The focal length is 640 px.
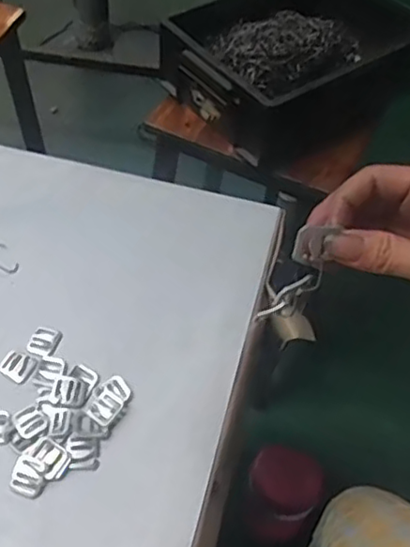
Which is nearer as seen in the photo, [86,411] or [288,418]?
[86,411]

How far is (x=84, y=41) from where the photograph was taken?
78.11 inches

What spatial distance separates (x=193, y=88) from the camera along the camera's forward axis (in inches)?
35.76

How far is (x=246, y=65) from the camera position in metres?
0.882

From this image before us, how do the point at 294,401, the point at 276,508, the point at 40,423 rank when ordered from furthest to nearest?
1. the point at 294,401
2. the point at 276,508
3. the point at 40,423

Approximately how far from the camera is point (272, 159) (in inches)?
34.31

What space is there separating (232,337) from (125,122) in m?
1.362

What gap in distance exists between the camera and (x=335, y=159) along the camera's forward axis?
86.7cm

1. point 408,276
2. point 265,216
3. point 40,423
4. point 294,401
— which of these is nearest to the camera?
point 408,276

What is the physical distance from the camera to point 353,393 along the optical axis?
1.313 meters

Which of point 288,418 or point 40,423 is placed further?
point 288,418

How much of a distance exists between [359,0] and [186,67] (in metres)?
0.265

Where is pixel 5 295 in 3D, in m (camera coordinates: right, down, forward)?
(-0.175, 0.019, 0.548)

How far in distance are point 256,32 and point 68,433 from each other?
2.118ft

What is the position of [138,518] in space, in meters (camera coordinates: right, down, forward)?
(-0.047, 0.169, 0.449)

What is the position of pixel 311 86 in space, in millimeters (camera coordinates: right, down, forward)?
(130, -233, 811)

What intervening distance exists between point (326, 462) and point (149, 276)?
91.2 centimetres

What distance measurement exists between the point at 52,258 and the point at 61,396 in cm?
14.1

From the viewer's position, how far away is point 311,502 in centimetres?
101.2

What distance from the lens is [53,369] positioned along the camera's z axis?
0.506 metres

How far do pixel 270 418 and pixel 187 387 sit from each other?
2.873 ft

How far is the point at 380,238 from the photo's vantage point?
32.7 cm

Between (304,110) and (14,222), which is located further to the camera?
(304,110)
